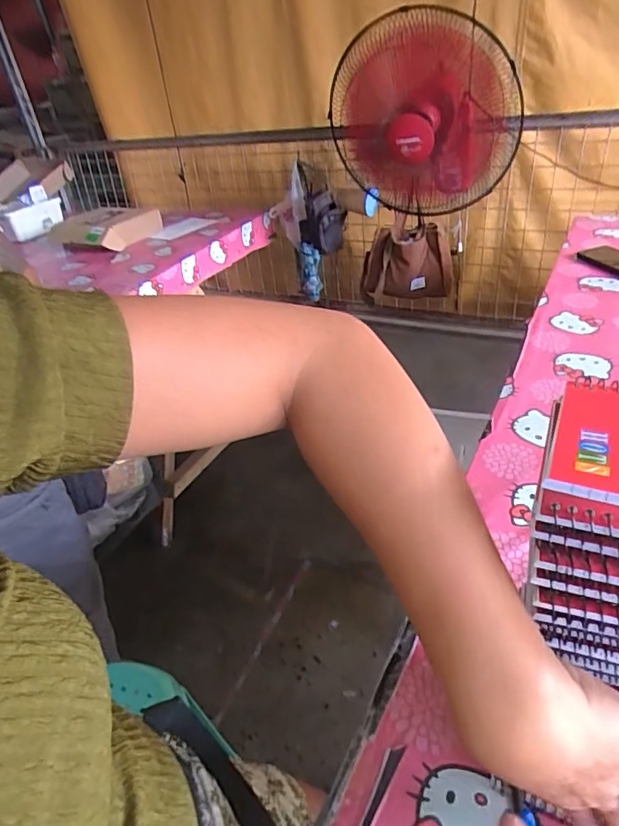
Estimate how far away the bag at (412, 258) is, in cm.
162.2
